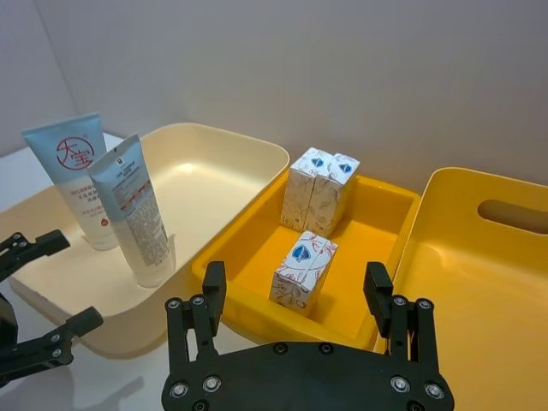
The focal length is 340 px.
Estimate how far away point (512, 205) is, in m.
0.381
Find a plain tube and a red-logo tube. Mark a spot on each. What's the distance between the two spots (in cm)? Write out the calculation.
Plain tube: at (133, 210), depth ~ 33.6 cm
Red-logo tube: at (80, 175), depth ~ 38.8 cm
Difference in the image plane ~ 9.3 cm
Depth difference = 38.8 - 33.6 = 5.2 cm
Distance = sqrt(difference in the image plane**2 + depth difference**2) = sqrt(9.3**2 + 5.2**2) = 10.7 cm
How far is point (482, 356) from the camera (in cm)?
33.3
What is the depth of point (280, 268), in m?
0.283
